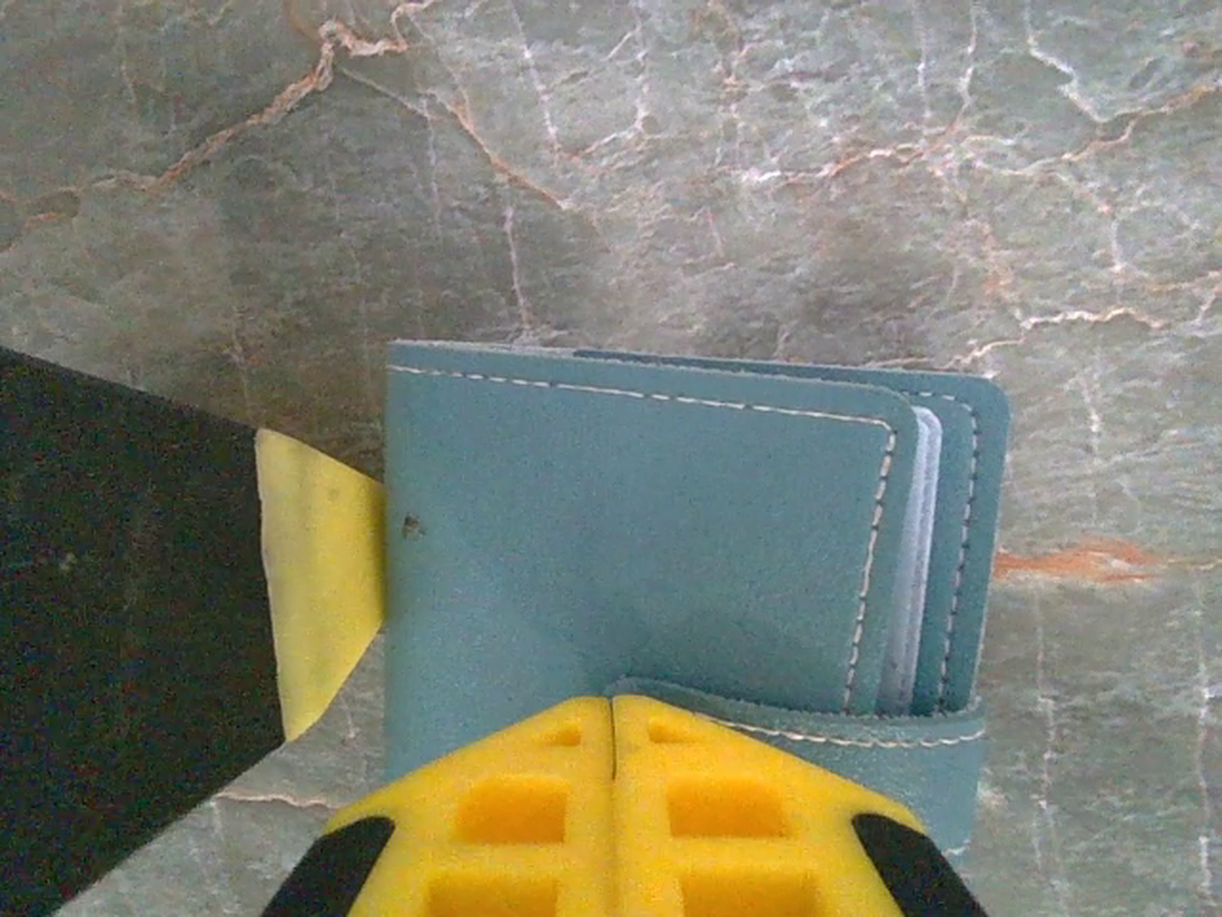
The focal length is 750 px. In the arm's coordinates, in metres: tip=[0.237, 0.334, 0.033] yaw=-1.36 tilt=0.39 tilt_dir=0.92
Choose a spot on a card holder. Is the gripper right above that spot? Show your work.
Card holder: pixel (631, 554)
Spot straight below the gripper: (653, 668)
Gap right in the image ≈ 0.001 m
Gap up in the image ≈ 0.022 m
Image right, in the arm's axes = (cos(yaw), sin(yaw)) = (cos(-1.36), sin(-1.36)) = (0.209, -0.978)
Image up, in the arm's axes = (-sin(yaw), cos(yaw)) = (0.978, 0.209)
Move = gap right × image right + gap up × image up = 0.001 × (0.209, -0.978) + 0.022 × (0.978, 0.209) = (0.022, 0.004) m
New position = tip + move = (0.237, 0.334) + (0.022, 0.004) = (0.259, 0.338) m
Length of the move = √(0.022² + 0.004²) = 0.022 m
Lined up (within 0.02 m)? 0.022 ≥ 0.02, so no
